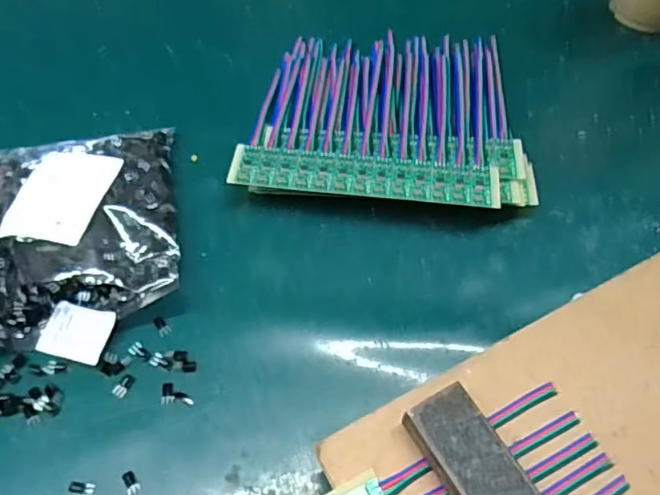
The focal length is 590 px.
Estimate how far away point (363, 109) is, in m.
0.393
